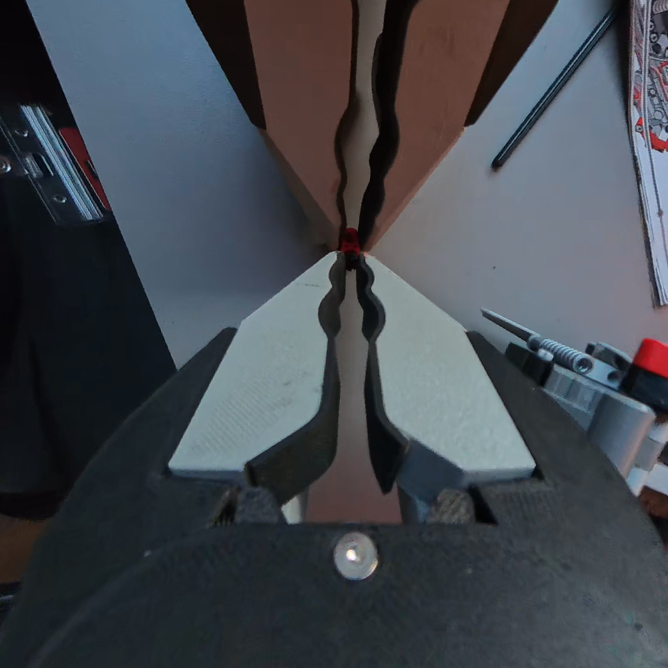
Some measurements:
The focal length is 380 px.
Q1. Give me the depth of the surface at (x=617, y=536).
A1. approximately 57 mm

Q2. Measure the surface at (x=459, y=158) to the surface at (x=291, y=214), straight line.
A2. approximately 78 mm

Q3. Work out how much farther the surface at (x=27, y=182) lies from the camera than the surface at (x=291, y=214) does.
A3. approximately 61 mm

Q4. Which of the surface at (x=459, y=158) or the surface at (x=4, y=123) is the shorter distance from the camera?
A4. the surface at (x=459, y=158)

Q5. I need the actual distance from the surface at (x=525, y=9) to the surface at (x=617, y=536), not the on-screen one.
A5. approximately 111 mm

